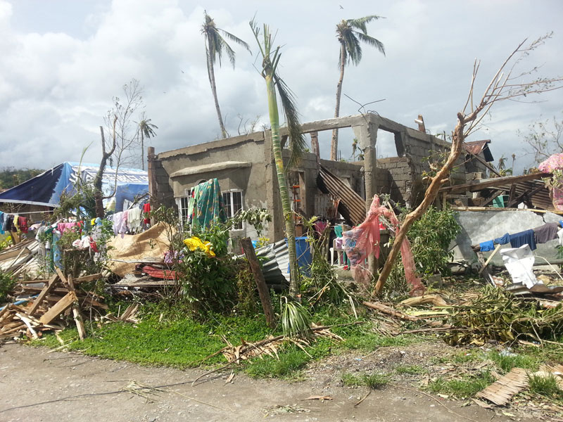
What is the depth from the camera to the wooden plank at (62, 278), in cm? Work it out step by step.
Edge pixels: (55, 266), (67, 286)
True span across the line of sight ~ 40.8 cm
Span in the image = sqrt((67 - 55)**2 + (286 - 266)**2) = 23 px
Focal length ~ 440 px
Depth = focal length * true span / span in the image = 440 * 40.8 / 23 = 780.5 cm
